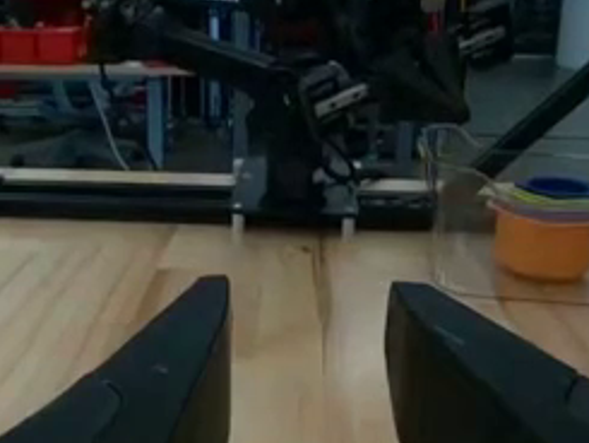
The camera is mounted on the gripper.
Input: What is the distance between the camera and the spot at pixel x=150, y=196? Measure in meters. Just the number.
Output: 0.832
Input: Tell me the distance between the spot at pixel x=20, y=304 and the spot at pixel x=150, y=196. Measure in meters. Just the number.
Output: 0.263
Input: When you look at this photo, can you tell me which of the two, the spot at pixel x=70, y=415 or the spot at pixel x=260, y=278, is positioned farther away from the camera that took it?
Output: spot at pixel x=260, y=278
